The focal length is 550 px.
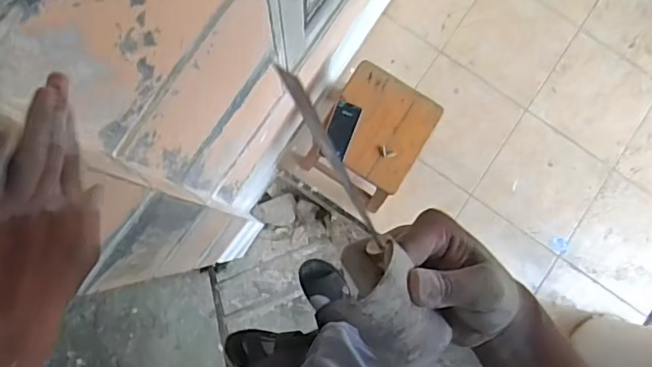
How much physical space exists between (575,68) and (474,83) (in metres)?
0.346

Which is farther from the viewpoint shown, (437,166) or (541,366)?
(437,166)

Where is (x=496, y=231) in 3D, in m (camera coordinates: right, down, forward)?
(0.591, 0.167, 1.901)

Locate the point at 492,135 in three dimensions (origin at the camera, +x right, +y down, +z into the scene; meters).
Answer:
(0.567, -0.164, 1.864)

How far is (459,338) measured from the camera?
0.366 metres

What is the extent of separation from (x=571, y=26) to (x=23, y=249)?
1.890m

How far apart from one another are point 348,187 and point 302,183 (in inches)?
8.52

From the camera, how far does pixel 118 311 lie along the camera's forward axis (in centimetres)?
210.5

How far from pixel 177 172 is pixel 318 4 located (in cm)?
48.4

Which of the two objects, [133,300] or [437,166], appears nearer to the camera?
[437,166]

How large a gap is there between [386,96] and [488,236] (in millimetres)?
732

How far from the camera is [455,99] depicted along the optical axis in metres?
1.880

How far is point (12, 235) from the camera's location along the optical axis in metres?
0.350

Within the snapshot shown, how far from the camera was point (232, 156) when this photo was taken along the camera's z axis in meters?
1.261

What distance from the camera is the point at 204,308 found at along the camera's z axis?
212.2cm

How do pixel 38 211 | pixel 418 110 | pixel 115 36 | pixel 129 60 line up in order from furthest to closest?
pixel 418 110, pixel 129 60, pixel 115 36, pixel 38 211

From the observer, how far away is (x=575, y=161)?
1856 millimetres

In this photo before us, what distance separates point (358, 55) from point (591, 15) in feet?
2.592

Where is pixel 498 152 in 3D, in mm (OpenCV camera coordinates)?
(594, -108, 1886)

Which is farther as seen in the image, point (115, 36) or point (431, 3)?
point (431, 3)

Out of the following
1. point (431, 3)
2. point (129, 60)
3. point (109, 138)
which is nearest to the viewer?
point (129, 60)

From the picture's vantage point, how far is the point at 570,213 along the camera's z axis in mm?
1879

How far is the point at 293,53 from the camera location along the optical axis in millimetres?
1192
